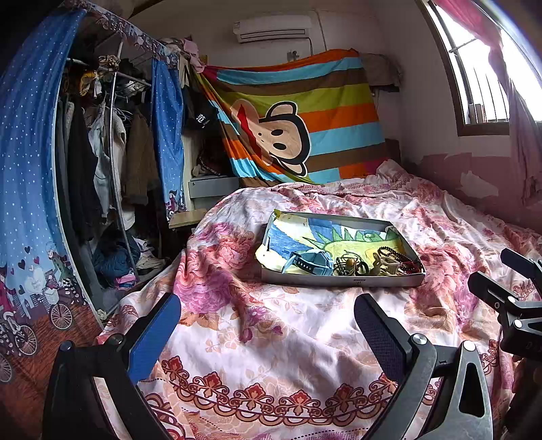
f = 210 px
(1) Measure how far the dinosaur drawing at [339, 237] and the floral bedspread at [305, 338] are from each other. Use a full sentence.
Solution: As the crow flies, the dinosaur drawing at [339, 237] to the floral bedspread at [305, 338] is 13.7 in.
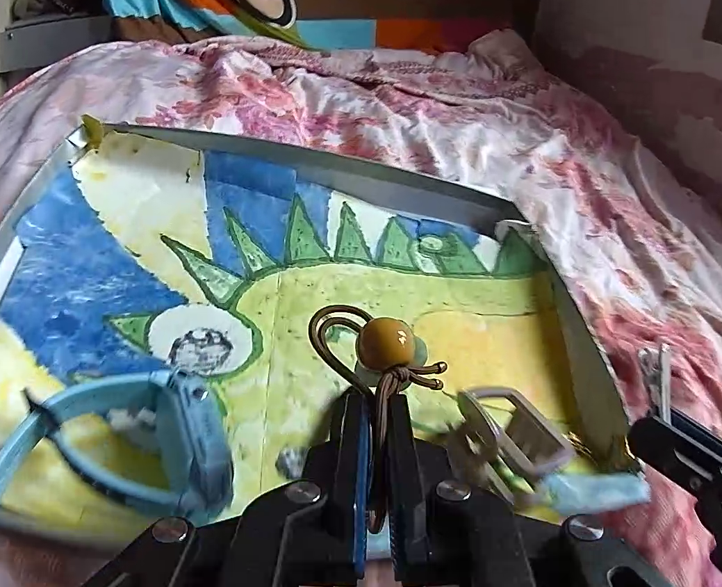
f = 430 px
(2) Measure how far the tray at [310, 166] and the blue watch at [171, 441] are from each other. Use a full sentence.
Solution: As the crow flies, the tray at [310, 166] to the blue watch at [171, 441] is 8.7 in.
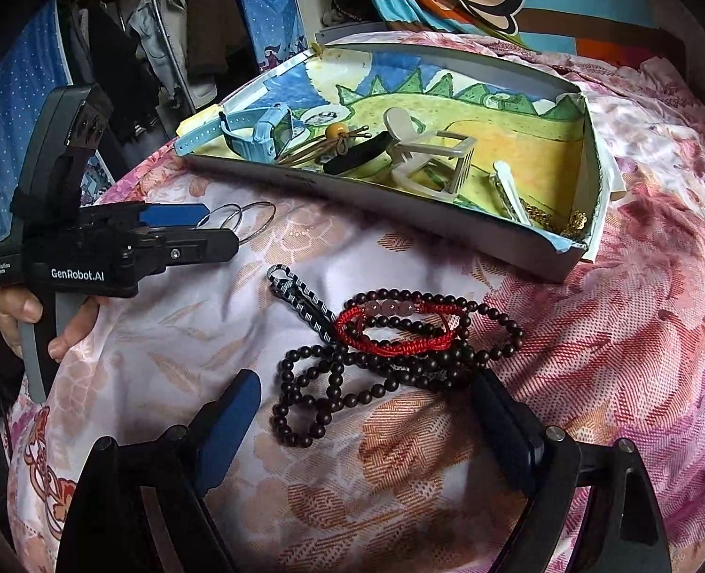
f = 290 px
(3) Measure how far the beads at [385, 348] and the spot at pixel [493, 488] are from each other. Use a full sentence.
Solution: As the crow flies, the beads at [385, 348] to the spot at pixel [493, 488] is 2.7 in.
